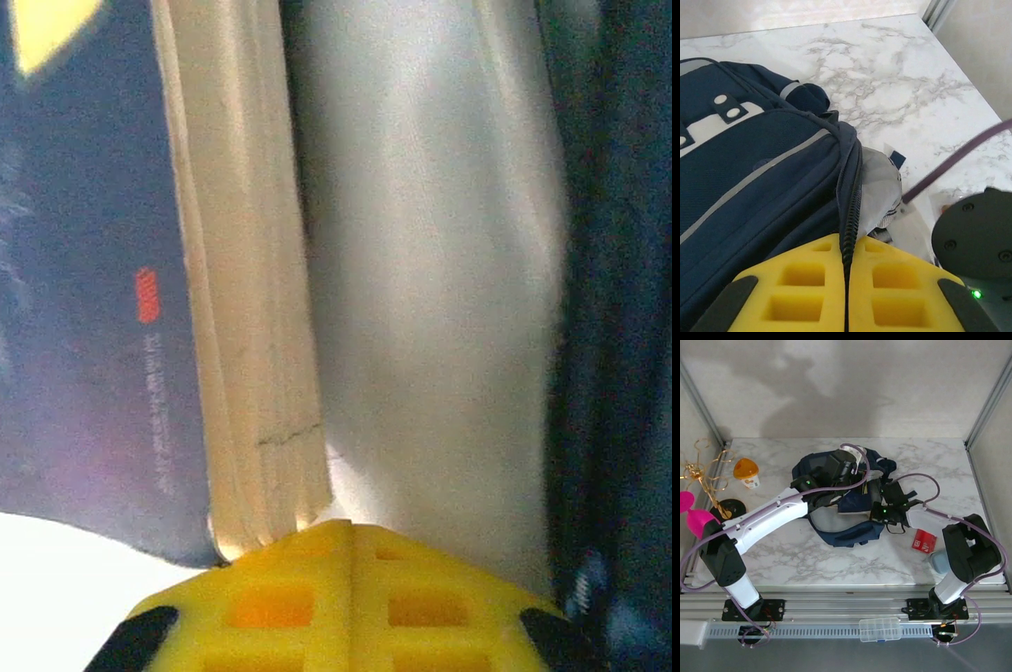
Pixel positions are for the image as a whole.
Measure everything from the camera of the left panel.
Quick one: depth of pixel 294,465? Measure in cm. 8.3
Is pixel 288,574 more distant from the camera than 4 cm? (yes/no) yes
How far away does pixel 211,167 sit from the point where this was shot? Measure in cm. 7.5
Give the 3D distance separating pixel 294,465 and pixel 302,403. Measure in cm. 0.9
From this vantage point, how far off is pixel 189,100? Measure in cm. 7.3
Find the distance between pixel 211,167 and pixel 374,552. Measure in cm. 5.8
Estimate the distance between the camera and pixel 281,485. Measure in cm. 8.1
Is it more than 19 cm from the camera to pixel 374,552? (yes/no) no
